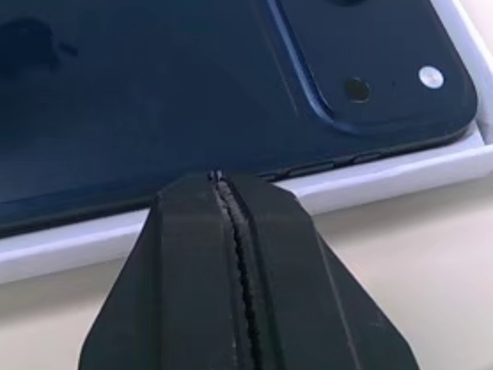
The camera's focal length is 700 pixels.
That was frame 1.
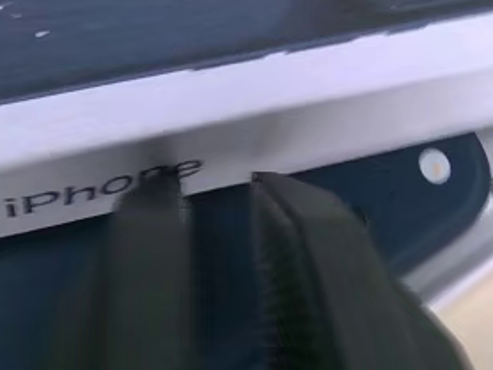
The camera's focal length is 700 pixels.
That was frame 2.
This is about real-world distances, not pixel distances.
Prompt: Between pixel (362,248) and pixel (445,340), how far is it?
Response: 1.2 centimeters

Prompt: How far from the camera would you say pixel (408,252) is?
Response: 12.1 centimeters

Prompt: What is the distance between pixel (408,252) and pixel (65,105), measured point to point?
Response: 6.5 centimeters

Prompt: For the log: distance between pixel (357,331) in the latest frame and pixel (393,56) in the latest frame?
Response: 4.8 centimeters

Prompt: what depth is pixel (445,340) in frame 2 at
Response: 7.0 centimeters

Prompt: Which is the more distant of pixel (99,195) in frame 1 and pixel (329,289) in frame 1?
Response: Pixel (99,195) in frame 1

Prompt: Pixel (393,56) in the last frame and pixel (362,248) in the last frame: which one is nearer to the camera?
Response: Pixel (362,248) in the last frame

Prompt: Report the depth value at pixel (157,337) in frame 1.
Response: 6.4 centimeters

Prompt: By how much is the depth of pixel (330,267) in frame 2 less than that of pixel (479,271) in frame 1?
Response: 10.5 centimeters

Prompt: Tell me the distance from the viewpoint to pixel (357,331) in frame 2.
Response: 6.6 centimeters

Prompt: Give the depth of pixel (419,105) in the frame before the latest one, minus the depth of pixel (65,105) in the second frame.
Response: 8.5 centimeters

